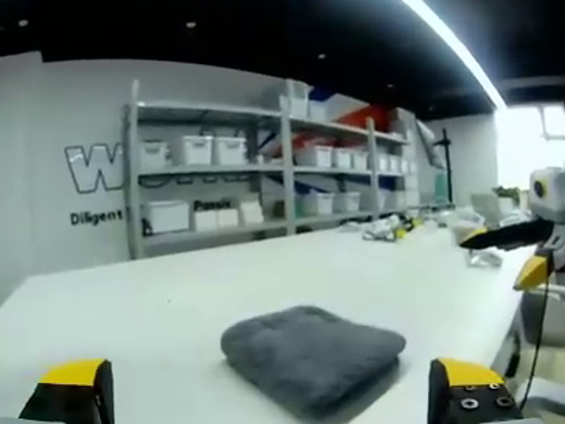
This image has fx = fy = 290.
* **the surface at (225, 148) distance to camera:** 8 ft
* **lens-to-surface at (438, 93) distance:** 14 ft
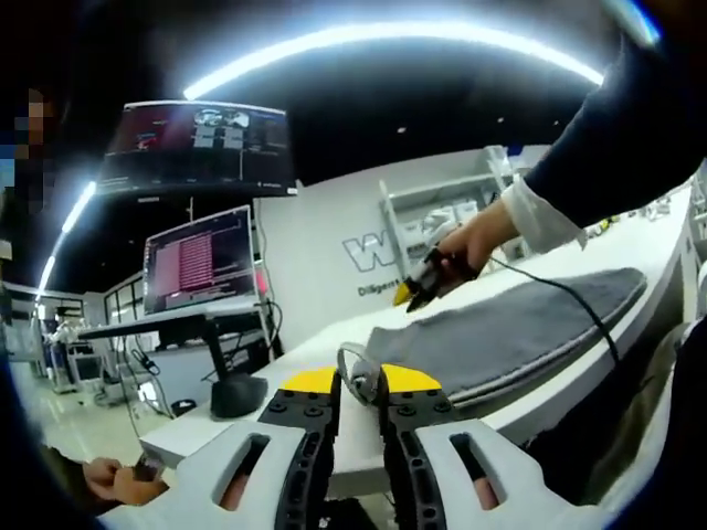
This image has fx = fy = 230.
* **the surface at (329, 69) distance to camera:** 5 ft
* **lens-to-surface at (453, 178) distance:** 10 ft
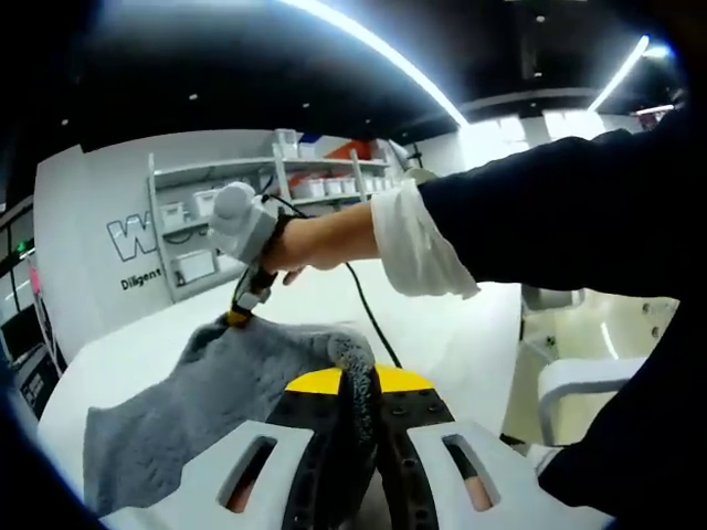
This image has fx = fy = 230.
* **the surface at (555, 322) distance to camera:** 4 ft
* **lens-to-surface at (343, 110) distance:** 11 ft
